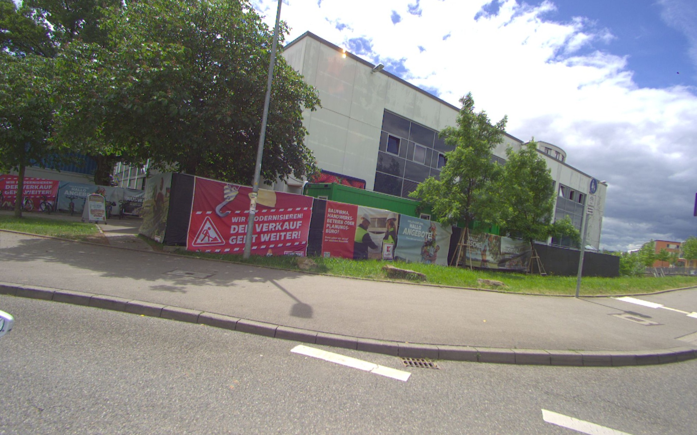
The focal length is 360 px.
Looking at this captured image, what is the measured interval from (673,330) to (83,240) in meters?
14.0

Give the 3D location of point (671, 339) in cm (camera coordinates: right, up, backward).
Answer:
(590, -199, -657)

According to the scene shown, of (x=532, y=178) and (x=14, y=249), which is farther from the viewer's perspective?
(x=532, y=178)

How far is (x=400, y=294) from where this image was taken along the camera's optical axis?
7.41 m

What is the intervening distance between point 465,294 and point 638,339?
3.17m

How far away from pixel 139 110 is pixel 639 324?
11854 mm

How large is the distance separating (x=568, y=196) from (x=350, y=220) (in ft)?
111

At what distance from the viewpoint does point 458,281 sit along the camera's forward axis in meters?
10.2

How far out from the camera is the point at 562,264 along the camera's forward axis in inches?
921

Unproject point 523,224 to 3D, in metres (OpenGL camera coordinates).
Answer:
(9.07, 0.13, -18.74)

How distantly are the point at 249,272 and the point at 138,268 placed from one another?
2.08m

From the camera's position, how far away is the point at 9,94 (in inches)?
513

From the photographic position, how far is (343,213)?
1215 cm

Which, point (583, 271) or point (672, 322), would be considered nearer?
point (672, 322)

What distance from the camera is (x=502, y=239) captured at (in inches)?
738

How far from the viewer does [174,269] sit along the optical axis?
7.16 metres

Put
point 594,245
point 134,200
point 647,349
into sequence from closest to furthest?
point 647,349
point 134,200
point 594,245

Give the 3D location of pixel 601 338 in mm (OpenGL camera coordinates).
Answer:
(4076, -1727, -5805)

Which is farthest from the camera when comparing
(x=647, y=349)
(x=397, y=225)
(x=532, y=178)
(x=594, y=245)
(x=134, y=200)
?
(x=594, y=245)

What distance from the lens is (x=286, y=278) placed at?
24.7ft

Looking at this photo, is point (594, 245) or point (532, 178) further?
point (594, 245)

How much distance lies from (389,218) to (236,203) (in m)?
5.83

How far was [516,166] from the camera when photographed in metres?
15.5
